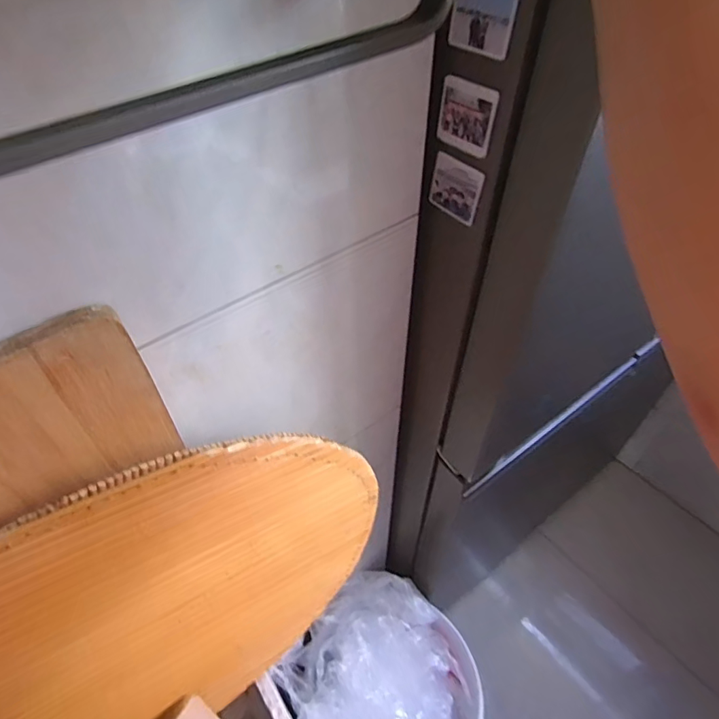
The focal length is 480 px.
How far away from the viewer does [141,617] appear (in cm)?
44.3

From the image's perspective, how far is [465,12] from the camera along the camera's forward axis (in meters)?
0.33

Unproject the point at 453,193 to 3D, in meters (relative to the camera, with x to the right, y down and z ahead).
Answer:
(0.080, -0.145, 0.415)

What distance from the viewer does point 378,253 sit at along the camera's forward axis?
450 mm

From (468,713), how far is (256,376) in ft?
2.58

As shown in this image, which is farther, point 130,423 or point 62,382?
point 130,423

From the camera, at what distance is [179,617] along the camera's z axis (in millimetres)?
476

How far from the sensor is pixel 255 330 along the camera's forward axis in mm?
393

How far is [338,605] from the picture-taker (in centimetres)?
91.1

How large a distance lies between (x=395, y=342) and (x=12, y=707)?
19.80 inches

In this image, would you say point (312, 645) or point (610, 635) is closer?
point (312, 645)

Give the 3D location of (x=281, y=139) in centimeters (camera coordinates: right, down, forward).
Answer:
(-5.3, -14.9, 31.2)

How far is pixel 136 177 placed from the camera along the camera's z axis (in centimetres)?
26.2

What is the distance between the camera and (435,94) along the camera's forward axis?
14.60 inches

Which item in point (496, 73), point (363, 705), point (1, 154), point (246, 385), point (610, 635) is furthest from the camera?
point (610, 635)

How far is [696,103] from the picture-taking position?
163 millimetres

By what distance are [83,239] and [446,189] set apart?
0.29 m

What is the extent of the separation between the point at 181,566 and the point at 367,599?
0.61 meters

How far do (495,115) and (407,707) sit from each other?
81.4cm

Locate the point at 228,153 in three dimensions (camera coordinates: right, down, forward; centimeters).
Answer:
(-8.5, -13.2, 29.2)

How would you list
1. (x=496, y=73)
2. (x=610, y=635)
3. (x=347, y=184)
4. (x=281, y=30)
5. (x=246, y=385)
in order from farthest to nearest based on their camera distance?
1. (x=610, y=635)
2. (x=246, y=385)
3. (x=347, y=184)
4. (x=496, y=73)
5. (x=281, y=30)

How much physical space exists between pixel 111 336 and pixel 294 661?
0.80 m

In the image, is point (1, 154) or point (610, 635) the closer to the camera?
point (1, 154)
